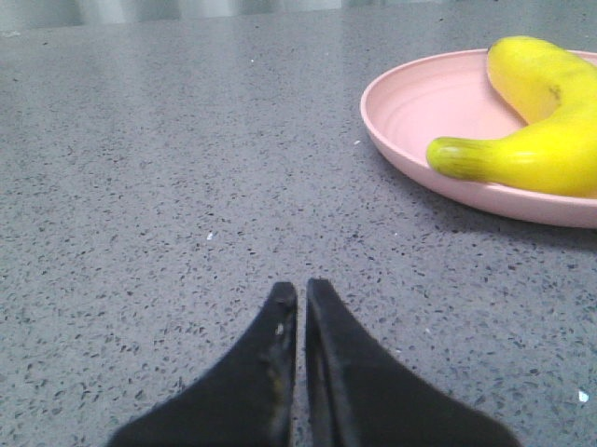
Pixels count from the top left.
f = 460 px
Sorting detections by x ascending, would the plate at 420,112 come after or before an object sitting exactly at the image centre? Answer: After.
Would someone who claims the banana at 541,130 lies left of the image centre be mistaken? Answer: Yes.
